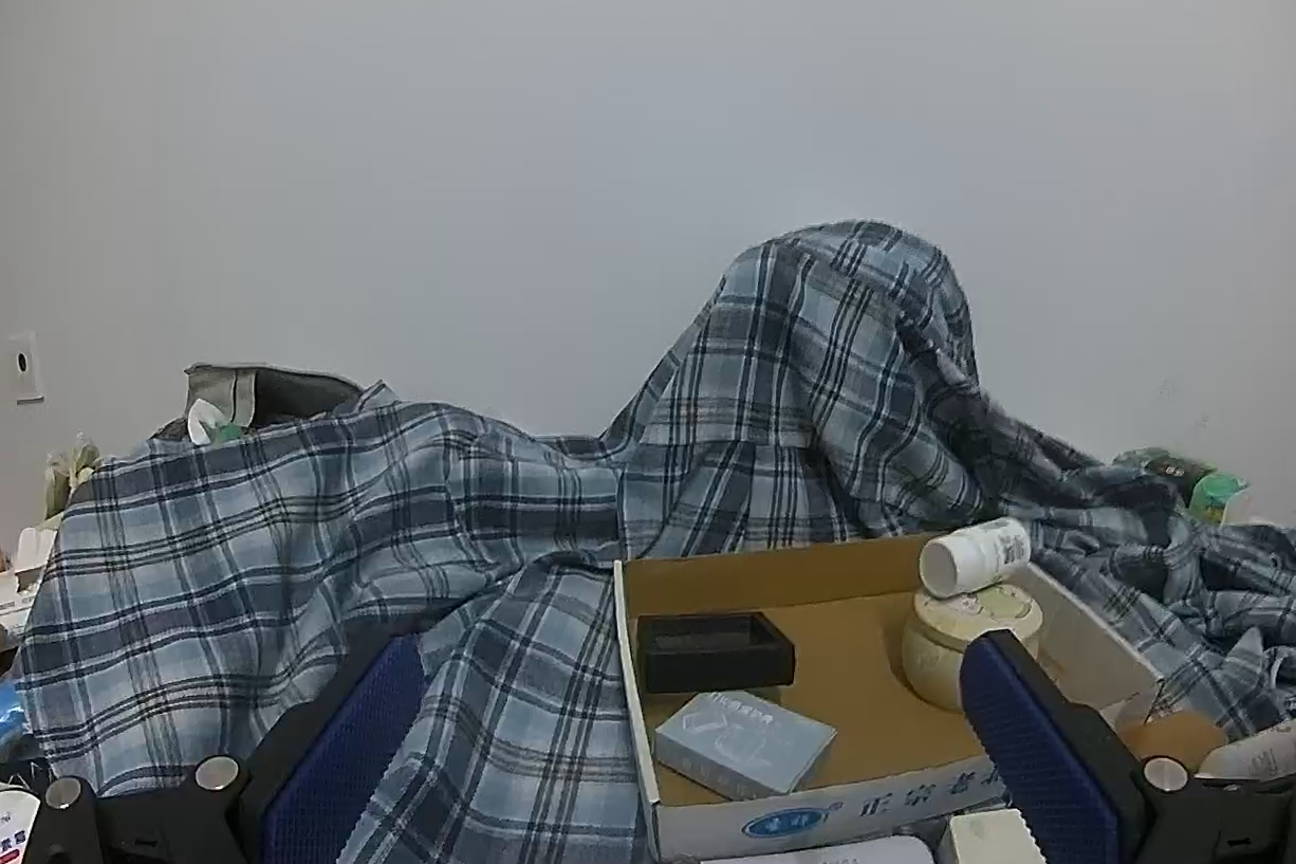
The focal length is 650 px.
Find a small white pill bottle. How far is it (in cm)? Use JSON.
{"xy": [975, 557], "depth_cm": 29.0}
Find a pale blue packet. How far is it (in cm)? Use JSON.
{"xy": [744, 742], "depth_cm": 24.5}
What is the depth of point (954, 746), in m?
0.263
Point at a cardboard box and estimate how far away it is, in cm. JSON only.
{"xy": [684, 827], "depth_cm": 19.4}
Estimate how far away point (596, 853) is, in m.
0.210
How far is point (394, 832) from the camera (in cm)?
17.9
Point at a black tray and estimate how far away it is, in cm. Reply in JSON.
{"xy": [716, 649], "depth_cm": 27.9}
